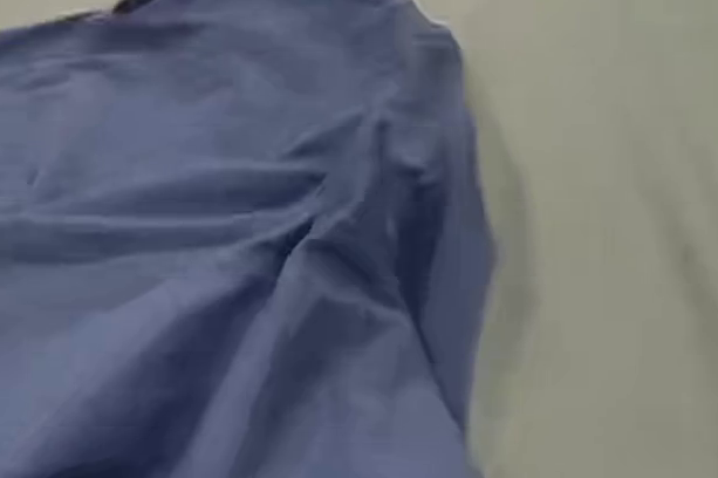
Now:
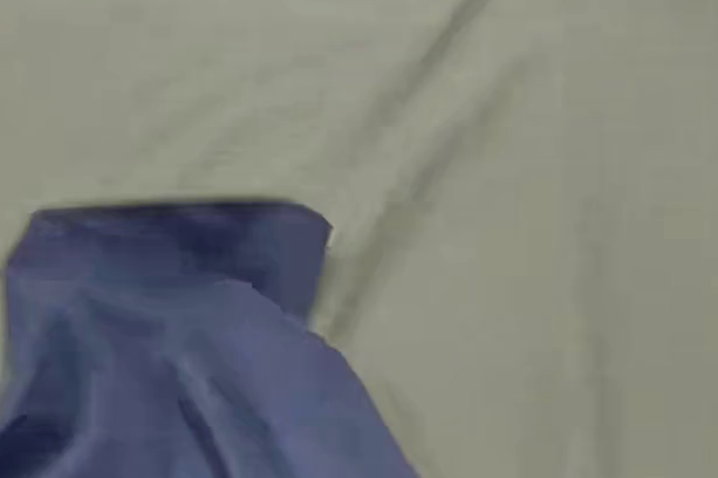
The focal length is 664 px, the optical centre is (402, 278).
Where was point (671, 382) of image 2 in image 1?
[537, 59]
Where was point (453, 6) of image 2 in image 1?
out of view
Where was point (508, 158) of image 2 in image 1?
out of view
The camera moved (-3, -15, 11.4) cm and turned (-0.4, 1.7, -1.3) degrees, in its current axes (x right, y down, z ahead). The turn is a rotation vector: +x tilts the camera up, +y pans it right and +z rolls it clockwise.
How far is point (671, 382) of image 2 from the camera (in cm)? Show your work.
Match in image 1: (537, 59)
Lens distortion: too large to triangulate
Estimated depth ≈ 21.5 cm
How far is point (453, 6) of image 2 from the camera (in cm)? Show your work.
Match in image 1: out of view, so can't triangulate
Estimated depth ≈ 44.2 cm
